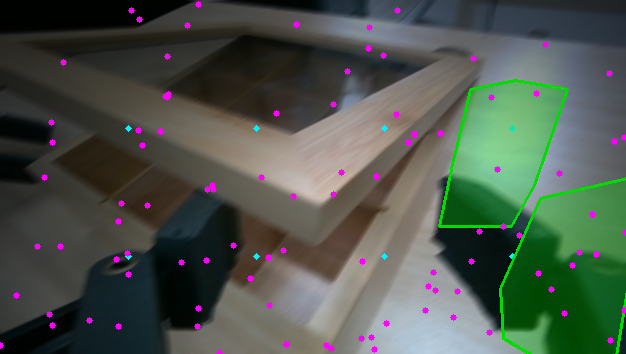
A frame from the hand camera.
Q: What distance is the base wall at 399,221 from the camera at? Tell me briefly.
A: Estimated at 15.1cm.
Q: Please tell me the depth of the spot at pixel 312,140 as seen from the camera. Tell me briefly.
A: Its depth is about 8.5cm.
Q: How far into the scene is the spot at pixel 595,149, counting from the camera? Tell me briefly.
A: About 27.3cm.
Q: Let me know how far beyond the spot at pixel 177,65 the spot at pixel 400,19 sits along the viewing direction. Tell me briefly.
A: Looks like 187.7cm.
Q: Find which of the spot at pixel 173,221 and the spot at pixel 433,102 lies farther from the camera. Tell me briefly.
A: The farther one is the spot at pixel 433,102.
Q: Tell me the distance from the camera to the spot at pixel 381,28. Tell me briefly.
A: Looks like 49.5cm.
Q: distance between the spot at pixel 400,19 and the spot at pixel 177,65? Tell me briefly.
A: Just about 221.4cm.
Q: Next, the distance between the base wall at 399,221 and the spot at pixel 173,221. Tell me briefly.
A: Roughly 10.9cm.
